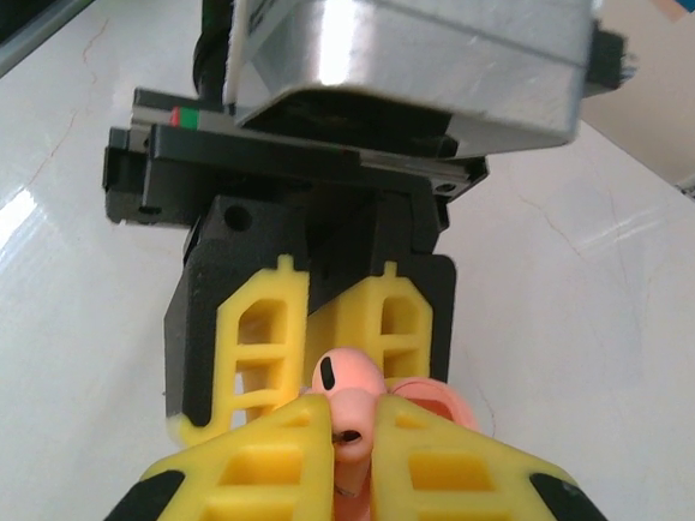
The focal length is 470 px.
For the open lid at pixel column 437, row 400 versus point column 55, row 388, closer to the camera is the open lid at pixel column 437, row 400.
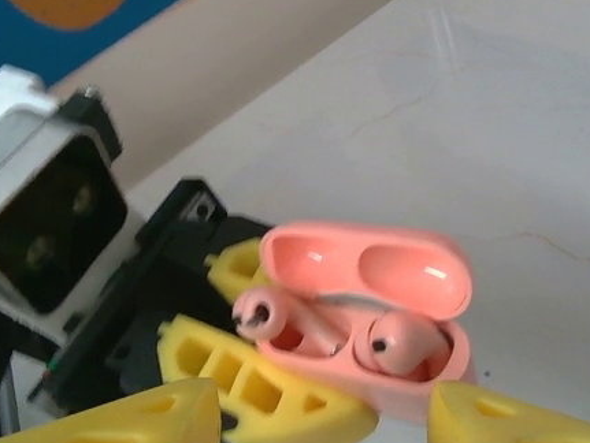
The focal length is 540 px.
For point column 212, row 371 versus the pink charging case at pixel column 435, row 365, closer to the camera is the pink charging case at pixel column 435, row 365.
